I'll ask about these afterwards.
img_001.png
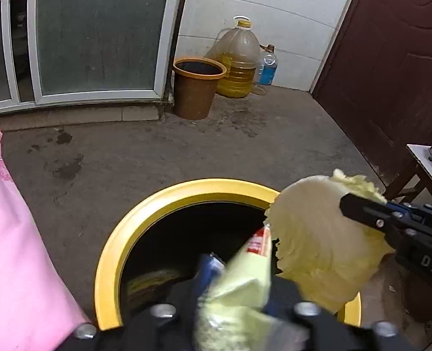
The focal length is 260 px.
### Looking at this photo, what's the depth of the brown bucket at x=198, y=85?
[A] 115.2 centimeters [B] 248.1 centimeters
[A]

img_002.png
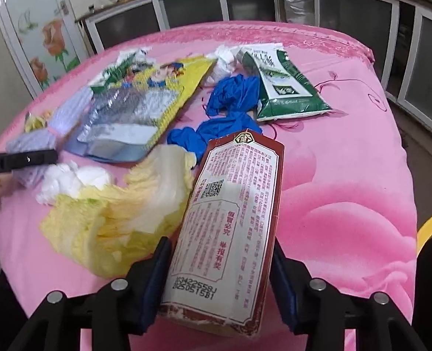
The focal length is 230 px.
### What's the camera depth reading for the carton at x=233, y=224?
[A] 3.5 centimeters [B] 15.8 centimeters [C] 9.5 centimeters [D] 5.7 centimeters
[C]

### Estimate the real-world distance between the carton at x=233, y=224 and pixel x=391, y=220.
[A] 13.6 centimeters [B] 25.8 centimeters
[A]

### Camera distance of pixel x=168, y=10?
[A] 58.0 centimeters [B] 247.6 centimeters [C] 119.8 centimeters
[C]

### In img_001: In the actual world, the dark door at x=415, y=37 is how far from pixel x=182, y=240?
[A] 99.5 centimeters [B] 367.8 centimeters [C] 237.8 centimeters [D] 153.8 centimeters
[D]

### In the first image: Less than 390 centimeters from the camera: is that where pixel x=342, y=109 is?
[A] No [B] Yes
[B]

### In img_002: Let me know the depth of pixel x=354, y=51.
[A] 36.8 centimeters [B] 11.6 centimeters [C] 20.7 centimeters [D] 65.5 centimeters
[A]

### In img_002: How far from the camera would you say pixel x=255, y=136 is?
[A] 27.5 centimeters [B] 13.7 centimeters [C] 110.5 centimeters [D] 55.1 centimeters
[B]

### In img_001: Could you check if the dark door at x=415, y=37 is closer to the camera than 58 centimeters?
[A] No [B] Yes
[A]

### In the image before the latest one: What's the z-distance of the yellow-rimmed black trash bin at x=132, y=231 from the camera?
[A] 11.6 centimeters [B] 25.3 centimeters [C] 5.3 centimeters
[B]

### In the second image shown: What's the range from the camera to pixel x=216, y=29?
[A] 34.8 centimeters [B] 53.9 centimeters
[B]

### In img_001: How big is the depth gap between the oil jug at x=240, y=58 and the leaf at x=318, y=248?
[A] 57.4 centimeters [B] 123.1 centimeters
[B]

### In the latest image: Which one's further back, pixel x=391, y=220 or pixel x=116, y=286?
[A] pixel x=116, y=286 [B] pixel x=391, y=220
[B]

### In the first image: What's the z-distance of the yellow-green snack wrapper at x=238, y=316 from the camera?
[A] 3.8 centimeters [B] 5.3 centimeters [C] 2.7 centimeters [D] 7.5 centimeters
[D]

